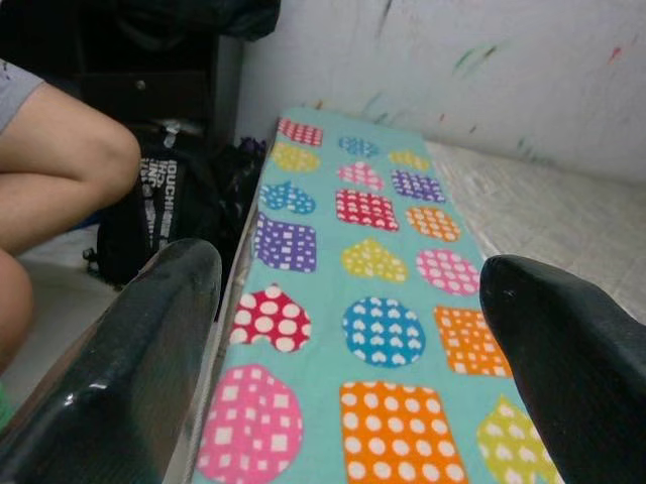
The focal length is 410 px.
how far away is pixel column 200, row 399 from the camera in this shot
I'd estimate 56 cm.
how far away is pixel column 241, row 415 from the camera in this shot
I'd estimate 47 cm.
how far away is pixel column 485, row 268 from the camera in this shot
I'd estimate 10 cm.
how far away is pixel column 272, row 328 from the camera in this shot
I'd estimate 60 cm.
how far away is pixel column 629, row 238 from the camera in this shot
I'd estimate 116 cm.
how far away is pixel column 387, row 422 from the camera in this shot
I'd estimate 51 cm.
